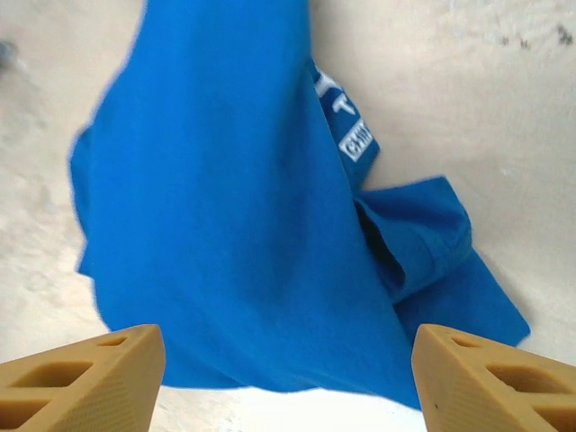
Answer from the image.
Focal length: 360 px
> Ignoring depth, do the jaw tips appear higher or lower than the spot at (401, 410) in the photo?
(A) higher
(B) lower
(A)
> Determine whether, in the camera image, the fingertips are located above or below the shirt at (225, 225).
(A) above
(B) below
(B)
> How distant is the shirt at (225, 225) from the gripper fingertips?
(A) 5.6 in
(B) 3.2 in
(B)
